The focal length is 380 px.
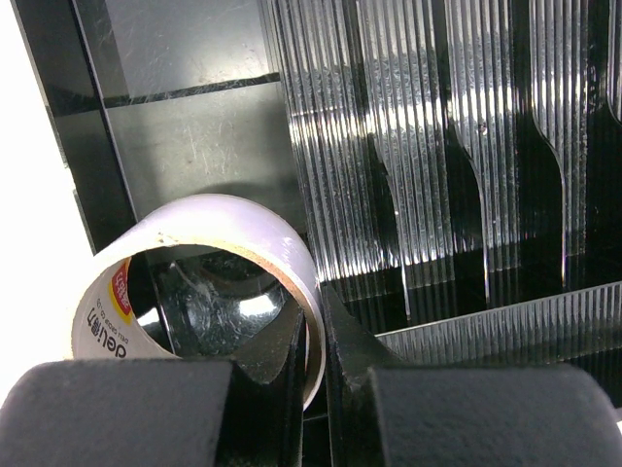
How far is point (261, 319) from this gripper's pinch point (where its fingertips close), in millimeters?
78

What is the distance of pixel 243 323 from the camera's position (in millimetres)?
215

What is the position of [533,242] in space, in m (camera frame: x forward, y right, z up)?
(0.217, 0.123, -0.002)

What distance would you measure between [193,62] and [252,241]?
0.375ft

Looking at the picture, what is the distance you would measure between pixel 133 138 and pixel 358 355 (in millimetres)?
163

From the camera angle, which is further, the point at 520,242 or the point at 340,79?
the point at 520,242

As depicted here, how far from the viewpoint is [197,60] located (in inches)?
7.19

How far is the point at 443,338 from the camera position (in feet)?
0.753

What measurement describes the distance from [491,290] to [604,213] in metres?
0.088

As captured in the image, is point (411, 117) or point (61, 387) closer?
point (61, 387)

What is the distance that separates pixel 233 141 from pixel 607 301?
24.6 cm

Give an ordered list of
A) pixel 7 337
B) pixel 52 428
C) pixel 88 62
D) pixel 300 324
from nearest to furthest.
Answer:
pixel 52 428 → pixel 300 324 → pixel 88 62 → pixel 7 337

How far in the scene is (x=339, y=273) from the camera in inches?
8.40

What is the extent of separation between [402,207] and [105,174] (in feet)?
0.482

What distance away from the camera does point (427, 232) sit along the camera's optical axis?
0.695 feet

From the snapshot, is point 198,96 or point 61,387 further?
point 198,96

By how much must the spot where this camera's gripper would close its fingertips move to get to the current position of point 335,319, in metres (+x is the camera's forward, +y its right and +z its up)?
(-0.043, 0.006, -0.004)

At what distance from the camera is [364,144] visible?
19.8cm

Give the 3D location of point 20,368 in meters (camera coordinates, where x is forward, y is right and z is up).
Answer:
(0.208, -0.164, -0.071)

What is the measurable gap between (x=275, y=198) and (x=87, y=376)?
0.173 meters

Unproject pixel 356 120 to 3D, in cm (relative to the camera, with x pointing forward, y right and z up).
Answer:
(19.4, 1.9, 6.1)

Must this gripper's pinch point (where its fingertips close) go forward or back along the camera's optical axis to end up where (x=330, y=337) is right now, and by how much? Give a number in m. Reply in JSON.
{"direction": "back", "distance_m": 0.045}

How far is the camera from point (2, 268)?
0.193m

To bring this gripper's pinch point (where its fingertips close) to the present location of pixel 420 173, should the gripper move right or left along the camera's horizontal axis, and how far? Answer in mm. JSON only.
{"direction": "right", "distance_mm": 55}

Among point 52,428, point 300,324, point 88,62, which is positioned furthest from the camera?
point 88,62

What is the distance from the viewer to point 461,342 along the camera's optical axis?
232mm

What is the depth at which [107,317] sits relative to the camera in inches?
5.74
